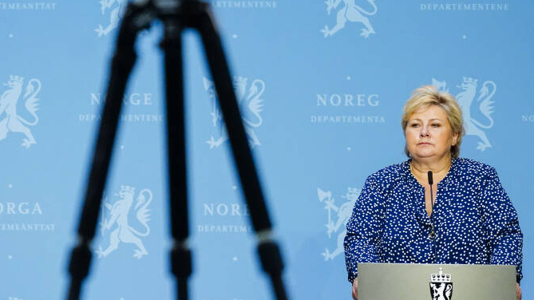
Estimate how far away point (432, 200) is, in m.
15.92
